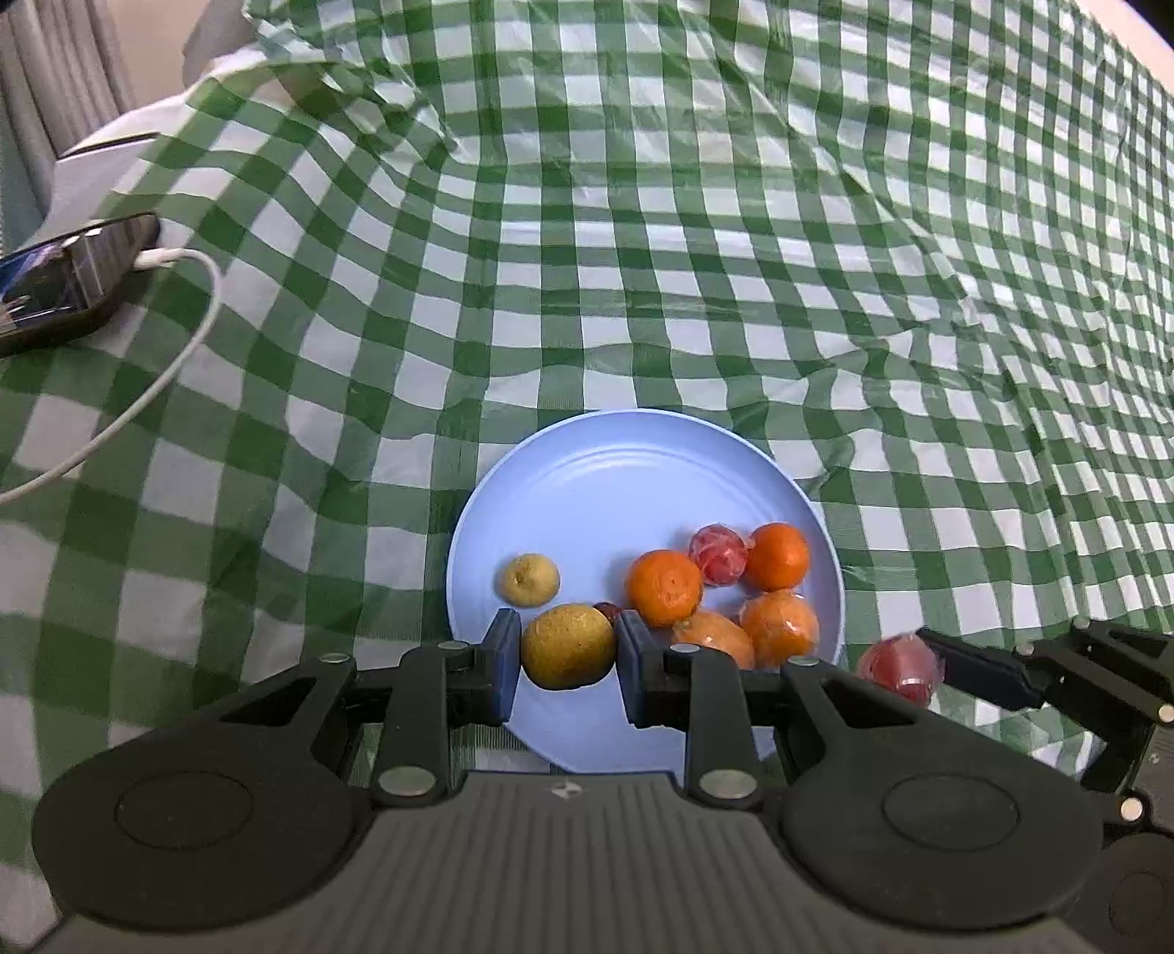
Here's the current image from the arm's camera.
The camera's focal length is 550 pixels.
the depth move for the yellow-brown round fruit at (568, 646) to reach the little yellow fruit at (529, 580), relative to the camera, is farther
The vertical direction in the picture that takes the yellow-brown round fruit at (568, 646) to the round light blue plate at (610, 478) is up.
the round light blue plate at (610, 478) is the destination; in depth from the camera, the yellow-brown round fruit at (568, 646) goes farther
